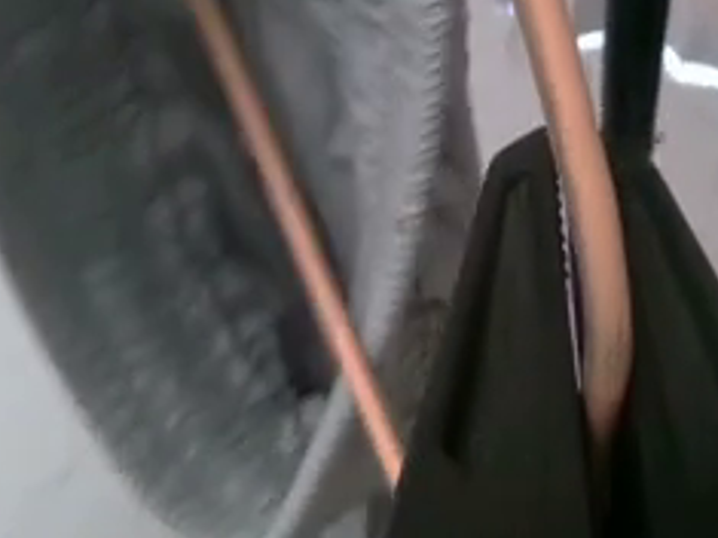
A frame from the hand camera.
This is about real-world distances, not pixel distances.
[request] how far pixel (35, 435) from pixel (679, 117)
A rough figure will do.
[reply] Approx. 1.1m
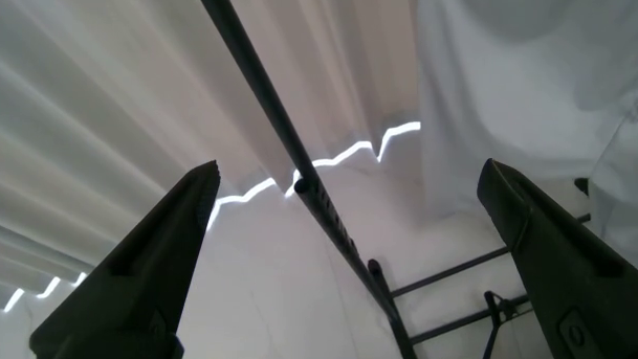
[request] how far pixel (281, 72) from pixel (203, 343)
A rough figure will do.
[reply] Approx. 1.0m
